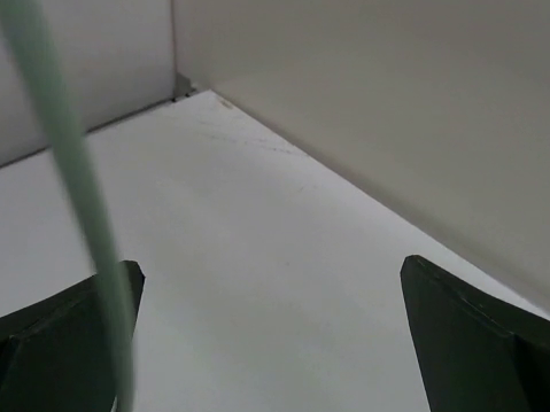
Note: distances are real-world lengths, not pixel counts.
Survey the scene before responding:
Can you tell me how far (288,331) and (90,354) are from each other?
1.219ft

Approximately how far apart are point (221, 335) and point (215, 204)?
0.629ft

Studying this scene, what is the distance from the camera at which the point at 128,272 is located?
0.461ft

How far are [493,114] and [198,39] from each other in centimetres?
50.3

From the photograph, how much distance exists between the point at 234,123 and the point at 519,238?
44.4 centimetres

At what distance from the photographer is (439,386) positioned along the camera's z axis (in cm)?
11.4

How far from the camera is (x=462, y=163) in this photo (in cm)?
52.0

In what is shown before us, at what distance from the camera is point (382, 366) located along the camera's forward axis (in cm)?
44.2

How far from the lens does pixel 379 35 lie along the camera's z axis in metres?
0.52

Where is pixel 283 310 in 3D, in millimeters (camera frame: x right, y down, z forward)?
(9, 111, 483)

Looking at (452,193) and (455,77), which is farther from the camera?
(452,193)

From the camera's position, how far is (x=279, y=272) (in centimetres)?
52.0

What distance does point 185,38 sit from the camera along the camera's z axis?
2.606 feet

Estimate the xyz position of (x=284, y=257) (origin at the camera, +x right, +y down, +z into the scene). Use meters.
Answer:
(0.011, 0.061, 0.537)

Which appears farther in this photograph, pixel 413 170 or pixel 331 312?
pixel 413 170

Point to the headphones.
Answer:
(68, 160)

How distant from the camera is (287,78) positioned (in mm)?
659

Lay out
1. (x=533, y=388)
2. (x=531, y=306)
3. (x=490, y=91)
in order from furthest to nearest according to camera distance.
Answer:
(x=531, y=306) > (x=490, y=91) > (x=533, y=388)
